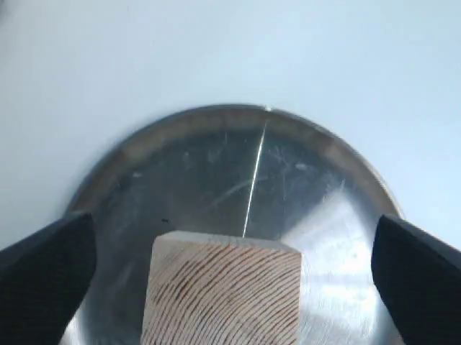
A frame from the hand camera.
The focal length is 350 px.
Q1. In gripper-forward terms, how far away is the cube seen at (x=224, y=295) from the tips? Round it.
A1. About 2 in.

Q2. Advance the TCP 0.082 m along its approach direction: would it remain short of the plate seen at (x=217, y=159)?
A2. Yep.

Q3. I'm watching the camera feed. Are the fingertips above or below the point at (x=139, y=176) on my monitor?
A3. Below.

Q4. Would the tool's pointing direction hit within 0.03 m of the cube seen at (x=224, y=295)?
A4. Nope.

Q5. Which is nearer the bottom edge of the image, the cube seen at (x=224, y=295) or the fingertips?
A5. The cube seen at (x=224, y=295).

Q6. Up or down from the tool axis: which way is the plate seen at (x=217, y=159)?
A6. Down.

